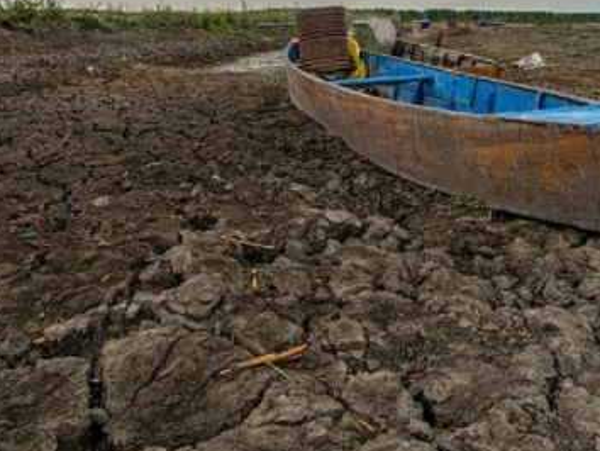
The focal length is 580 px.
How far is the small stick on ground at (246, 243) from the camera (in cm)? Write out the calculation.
Endpoints: (223, 235), (275, 250)
Physical span ≈ 36.0 cm
Apparent span = √((275 − 223)² + (250 − 235)²) = 54 px
Distance = focal length × physical span / apparent span = 580 × 36.0 / 54 = 386.7 cm
